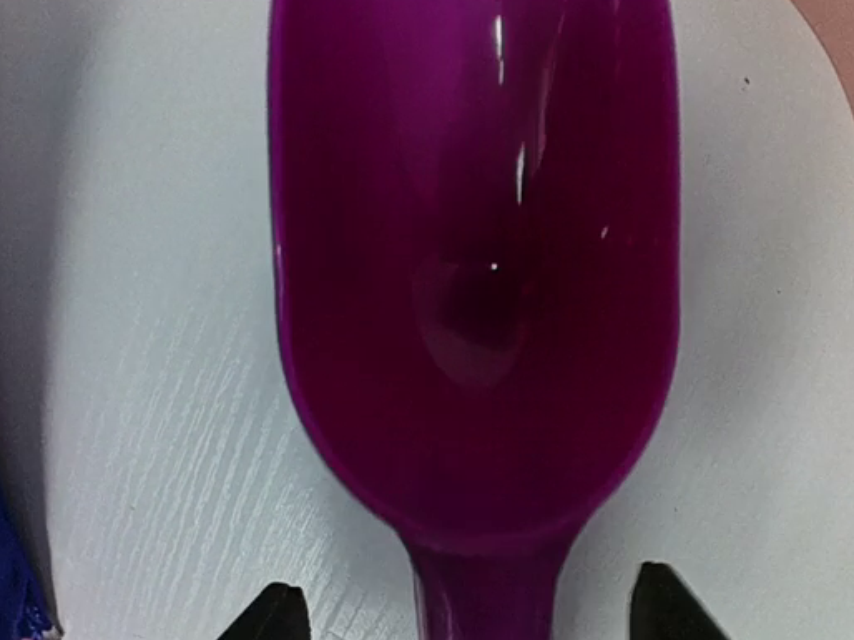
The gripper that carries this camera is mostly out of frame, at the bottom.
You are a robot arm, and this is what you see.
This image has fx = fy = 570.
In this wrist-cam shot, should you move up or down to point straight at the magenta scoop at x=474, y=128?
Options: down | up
up
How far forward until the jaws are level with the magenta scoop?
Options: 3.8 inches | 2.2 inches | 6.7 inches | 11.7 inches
2.2 inches
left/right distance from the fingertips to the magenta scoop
right by 0.2 inches
